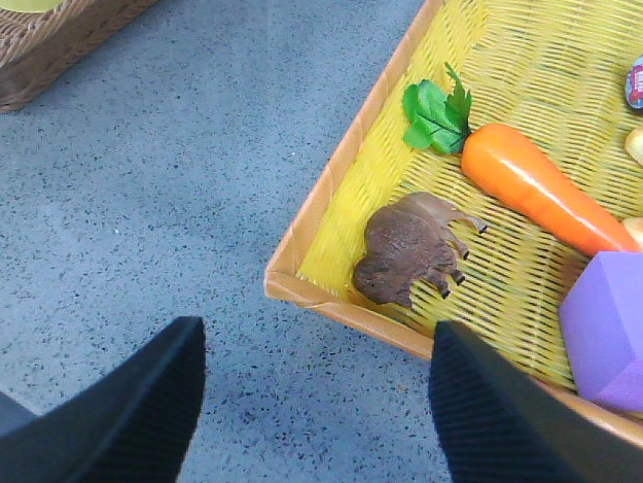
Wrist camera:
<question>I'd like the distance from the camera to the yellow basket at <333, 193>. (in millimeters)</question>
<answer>258 millimeters</answer>
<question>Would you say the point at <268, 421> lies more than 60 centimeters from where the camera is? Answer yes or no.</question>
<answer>No</answer>
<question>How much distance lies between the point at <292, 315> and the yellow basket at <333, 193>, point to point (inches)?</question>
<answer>3.4 inches</answer>
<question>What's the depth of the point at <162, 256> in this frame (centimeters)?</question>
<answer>31.9 centimeters</answer>
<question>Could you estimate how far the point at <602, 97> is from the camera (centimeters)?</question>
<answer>41.5 centimeters</answer>
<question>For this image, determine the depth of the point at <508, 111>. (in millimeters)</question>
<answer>398 millimeters</answer>
